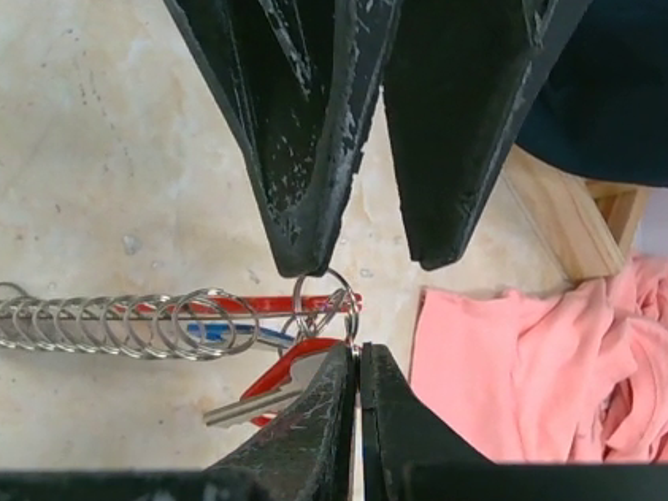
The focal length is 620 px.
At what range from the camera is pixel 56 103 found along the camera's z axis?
0.28m

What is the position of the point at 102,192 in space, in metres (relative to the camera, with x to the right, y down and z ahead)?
(-0.102, -0.025, 0.283)

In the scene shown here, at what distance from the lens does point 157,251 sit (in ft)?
0.97

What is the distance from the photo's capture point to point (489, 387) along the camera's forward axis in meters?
0.42

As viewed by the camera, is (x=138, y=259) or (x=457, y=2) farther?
(x=138, y=259)

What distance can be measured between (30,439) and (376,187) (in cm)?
23.8

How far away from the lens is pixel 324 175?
0.373 feet

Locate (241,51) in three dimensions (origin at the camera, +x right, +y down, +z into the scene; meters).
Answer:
(-0.019, -0.041, 0.131)

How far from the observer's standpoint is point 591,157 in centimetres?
39.3

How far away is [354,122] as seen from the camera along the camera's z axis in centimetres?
11.0

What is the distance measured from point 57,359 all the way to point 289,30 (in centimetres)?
19.6

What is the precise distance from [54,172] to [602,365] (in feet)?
1.34

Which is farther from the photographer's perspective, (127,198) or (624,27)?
(624,27)

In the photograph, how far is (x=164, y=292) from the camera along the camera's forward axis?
0.29 metres

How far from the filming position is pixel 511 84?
0.428 ft

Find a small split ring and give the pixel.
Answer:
(329, 298)

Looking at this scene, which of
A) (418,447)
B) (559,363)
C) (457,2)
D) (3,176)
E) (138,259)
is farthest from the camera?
(559,363)

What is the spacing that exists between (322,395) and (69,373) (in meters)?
0.19
